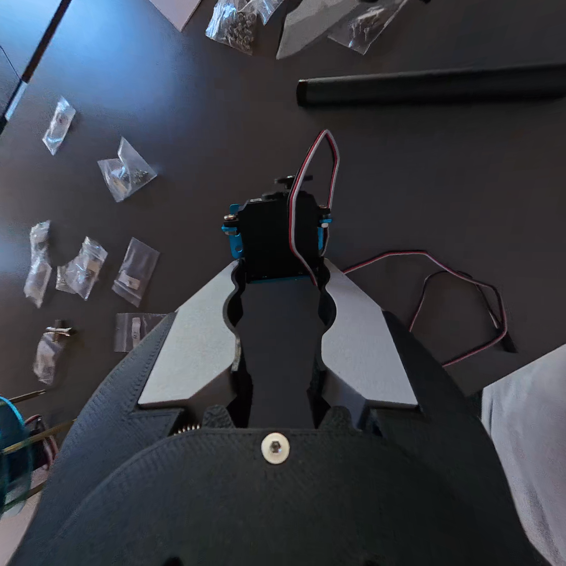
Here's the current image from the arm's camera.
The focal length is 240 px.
1. how far between the surface at <541, 240> and the surface at <406, 157>
In centimetres, please.
9.1
2. Is the surface at <58, 421> at less than 60 centimetres from the camera? True or false?
True.
3. nearer the camera? the surface at <346, 71> or the surface at <541, 240>
surface at <541, 240>
